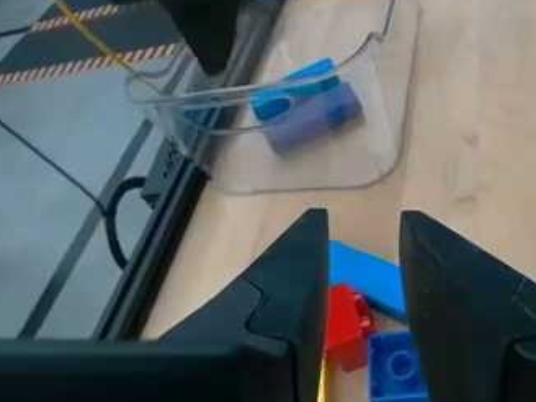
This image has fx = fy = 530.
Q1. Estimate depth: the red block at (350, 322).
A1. 10.4 inches

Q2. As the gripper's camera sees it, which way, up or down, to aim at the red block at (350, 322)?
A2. down

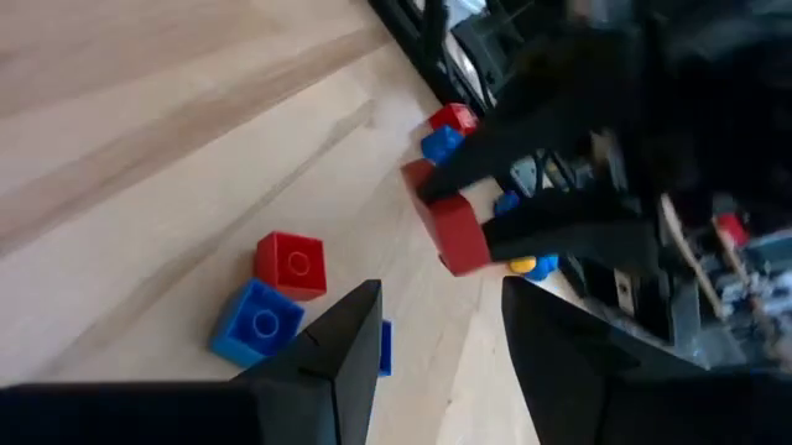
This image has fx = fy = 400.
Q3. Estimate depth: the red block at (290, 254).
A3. 8.4 inches

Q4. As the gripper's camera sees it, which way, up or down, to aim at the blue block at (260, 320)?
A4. down

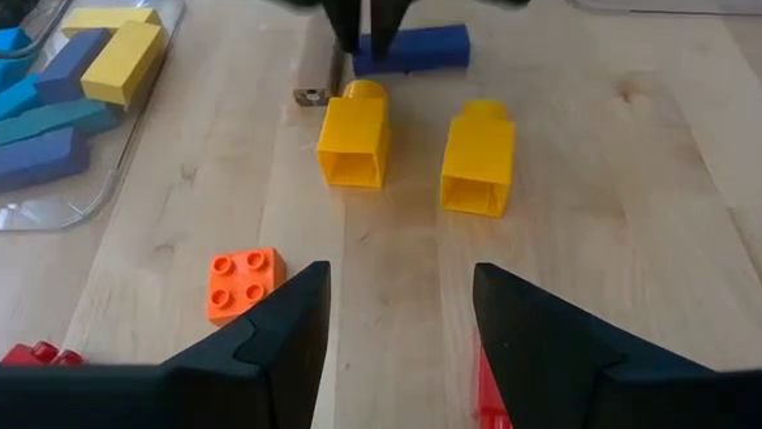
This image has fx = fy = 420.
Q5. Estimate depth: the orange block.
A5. 7.7 inches

